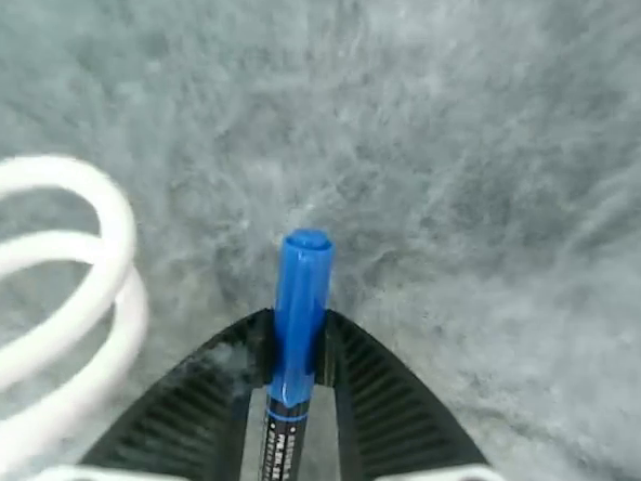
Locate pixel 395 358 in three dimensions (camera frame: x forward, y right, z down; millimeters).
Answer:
(111, 17, 27)

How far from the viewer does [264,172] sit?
0.428ft

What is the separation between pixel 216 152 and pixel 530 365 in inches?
4.21

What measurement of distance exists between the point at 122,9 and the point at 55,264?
7.6 centimetres

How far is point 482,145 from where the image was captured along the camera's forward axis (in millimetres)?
122

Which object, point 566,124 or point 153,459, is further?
point 566,124

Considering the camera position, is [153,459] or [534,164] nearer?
[153,459]

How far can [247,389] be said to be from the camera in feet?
0.347

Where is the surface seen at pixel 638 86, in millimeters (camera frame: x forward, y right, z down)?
(114, 75, -36)

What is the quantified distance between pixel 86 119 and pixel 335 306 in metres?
0.084

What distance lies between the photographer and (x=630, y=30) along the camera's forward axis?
11.1cm

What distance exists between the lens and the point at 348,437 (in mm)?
94

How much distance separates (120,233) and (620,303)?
13.9 centimetres

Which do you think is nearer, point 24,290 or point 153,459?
point 153,459

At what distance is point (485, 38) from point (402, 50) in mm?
19

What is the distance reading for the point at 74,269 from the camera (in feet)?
0.487

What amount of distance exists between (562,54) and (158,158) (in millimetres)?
104

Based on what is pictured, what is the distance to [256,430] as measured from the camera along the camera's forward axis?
0.145 metres

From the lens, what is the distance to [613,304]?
132mm

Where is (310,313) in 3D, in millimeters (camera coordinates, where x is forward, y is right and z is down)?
(119, -3, 18)

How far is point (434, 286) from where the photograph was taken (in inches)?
5.35
